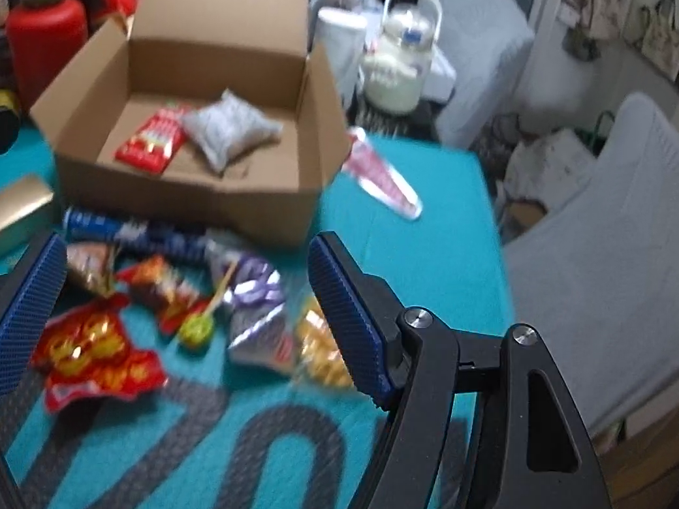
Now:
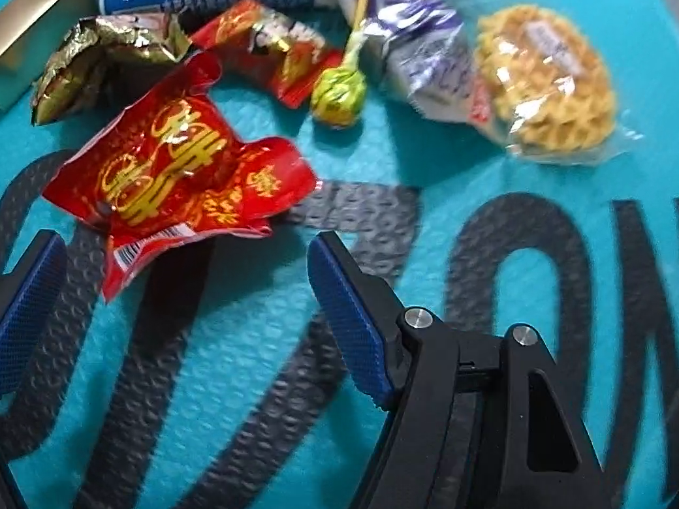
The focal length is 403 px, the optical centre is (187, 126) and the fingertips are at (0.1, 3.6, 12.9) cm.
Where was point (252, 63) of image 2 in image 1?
[150, 300]
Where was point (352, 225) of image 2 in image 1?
[185, 404]
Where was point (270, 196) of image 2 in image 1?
[141, 380]
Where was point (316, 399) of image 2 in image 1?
[148, 485]
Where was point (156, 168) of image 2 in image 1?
[83, 349]
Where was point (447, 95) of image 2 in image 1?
[258, 347]
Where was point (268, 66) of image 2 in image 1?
[159, 305]
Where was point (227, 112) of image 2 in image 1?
[129, 327]
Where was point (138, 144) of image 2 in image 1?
[75, 333]
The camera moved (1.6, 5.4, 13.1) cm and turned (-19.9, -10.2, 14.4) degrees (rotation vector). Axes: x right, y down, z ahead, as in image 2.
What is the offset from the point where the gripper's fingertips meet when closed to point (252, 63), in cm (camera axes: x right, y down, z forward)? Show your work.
In image 1: (150, 300)
Lens distortion: too large to triangulate
Depth by eye ≈ 18.6 cm
Right of the camera = (x - centre x) * depth / focal length = (252 - 187) * 18.6 / 403 = 3.0 cm
Down from the camera = (y - centre y) * depth / focal length = (63 - 126) * 18.6 / 403 = -2.9 cm
Offset = (right, down, depth) - fingertips = (3.0, -2.9, 18.6) - (0.1, 3.6, 12.9) = (2.9, -6.5, 5.7) cm
Would the fingertips close on that exact spot? no
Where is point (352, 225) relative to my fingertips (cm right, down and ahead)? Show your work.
In image 1: (185, 404)
Lens distortion: large, but it mostly cancels out here
With the camera's turn undone = (185, 404) rotated by (19.9, 10.2, -14.4) degrees = (297, 222)
Parallax in x = 297 - 352 = -55 px
Pixels from centre = 297 - 187 = 110 px
Depth = (focal length * move right - pixels from centre * move ahead) / parallax = (403 * 1.6 - 110 * 13.1) / (-55) = (644.8 - 1441) / (-55) = -796.2 / (-55) = 14.5 cm
Right of the camera ≈ 6.4 cm
Down from the camera ≈ 3.9 cm
Offset = (right, down, depth) - fingertips = (6.4, 3.9, 14.5) - (0.1, 3.6, 12.9) = (6.3, 0.3, 1.6) cm
Would the fingertips close on that exact spot? no
